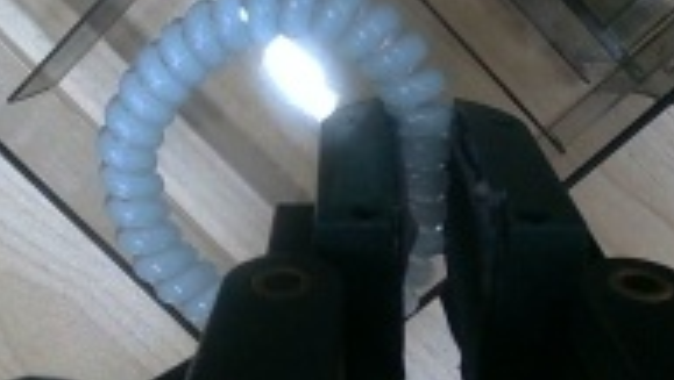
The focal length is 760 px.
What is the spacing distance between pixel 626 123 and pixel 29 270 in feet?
0.460

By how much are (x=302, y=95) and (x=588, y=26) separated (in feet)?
0.224

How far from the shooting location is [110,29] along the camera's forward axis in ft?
0.562

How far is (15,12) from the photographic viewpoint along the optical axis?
17.0 cm

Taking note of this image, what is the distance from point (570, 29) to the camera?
173 millimetres

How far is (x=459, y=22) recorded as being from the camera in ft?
0.566

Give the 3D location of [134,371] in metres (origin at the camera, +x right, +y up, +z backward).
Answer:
(-0.050, -0.044, -0.191)

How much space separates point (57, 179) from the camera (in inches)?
5.13

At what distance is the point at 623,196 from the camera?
18.3cm

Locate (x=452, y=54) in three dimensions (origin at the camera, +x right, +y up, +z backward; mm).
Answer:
(27, 32, -174)

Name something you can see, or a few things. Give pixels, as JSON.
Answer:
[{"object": "white spiral hair tie", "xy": [179, 88]}]

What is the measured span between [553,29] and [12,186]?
132mm

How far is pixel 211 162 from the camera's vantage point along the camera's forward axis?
0.179 m

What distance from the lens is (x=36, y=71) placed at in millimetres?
159
